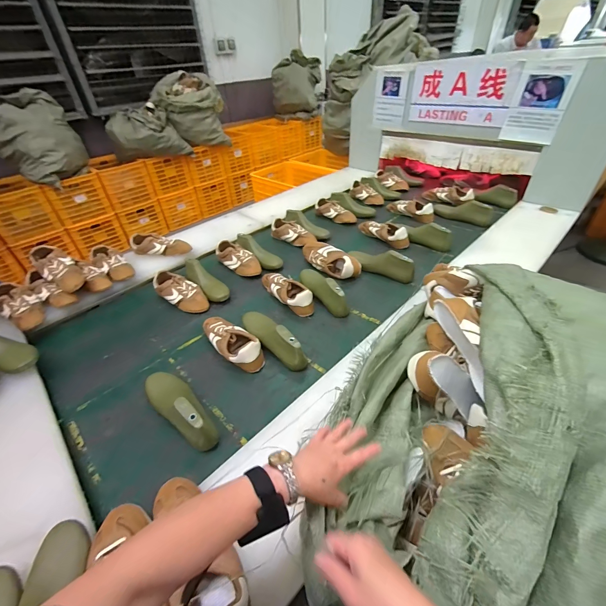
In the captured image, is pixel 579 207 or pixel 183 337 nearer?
pixel 183 337

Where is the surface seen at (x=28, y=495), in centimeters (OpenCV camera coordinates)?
(-54.5, 38.2, 60.4)

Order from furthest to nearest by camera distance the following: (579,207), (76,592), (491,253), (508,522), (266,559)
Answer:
(579,207), (491,253), (266,559), (508,522), (76,592)

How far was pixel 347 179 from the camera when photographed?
1963 millimetres

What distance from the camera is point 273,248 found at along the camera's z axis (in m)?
1.433

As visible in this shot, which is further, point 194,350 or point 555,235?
point 555,235

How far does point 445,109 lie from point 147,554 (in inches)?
78.59

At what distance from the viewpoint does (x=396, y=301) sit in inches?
41.18

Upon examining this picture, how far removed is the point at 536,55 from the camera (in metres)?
1.300

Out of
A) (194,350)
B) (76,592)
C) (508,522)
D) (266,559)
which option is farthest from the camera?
(194,350)

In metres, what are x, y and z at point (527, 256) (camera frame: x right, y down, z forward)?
(0.814, -0.167, 1.109)

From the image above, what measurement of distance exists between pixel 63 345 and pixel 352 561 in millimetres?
992

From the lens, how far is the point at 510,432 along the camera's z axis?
17.00 inches

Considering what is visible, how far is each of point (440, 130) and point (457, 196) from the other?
1.228 ft

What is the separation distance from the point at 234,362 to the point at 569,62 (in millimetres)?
1713

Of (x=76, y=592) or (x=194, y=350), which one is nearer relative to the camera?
(x=76, y=592)

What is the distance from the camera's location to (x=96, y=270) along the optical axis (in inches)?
44.30

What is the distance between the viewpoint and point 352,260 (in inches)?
46.20

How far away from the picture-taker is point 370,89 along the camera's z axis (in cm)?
180.1

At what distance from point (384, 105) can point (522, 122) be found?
0.743m

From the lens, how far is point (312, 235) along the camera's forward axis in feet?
4.454

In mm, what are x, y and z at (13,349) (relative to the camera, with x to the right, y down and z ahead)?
(-795, 128, 834)

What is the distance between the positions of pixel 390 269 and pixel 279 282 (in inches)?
16.46
